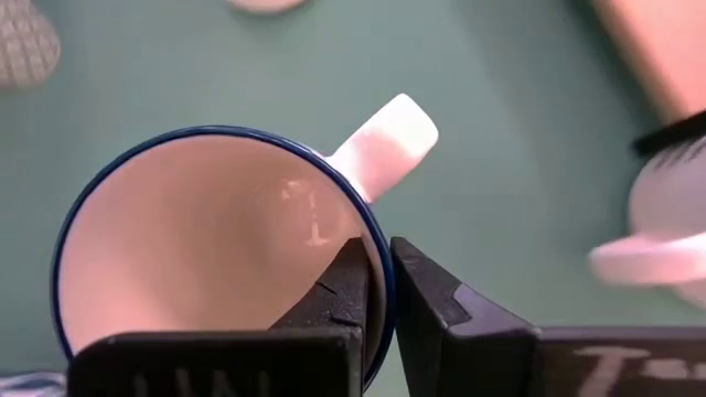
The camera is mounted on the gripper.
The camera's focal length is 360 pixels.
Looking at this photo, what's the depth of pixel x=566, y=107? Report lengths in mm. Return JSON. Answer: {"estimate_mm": 230}
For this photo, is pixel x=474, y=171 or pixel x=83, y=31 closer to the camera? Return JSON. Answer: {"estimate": "pixel x=474, y=171"}
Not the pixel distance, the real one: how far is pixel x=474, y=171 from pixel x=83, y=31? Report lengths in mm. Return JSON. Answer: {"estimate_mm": 337}
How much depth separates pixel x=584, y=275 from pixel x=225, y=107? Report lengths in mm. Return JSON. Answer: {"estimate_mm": 55}
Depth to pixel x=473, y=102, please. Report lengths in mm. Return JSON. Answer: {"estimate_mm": 241}
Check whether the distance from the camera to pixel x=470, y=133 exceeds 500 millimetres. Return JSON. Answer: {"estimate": false}
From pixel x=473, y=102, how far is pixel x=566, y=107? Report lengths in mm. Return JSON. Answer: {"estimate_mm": 58}
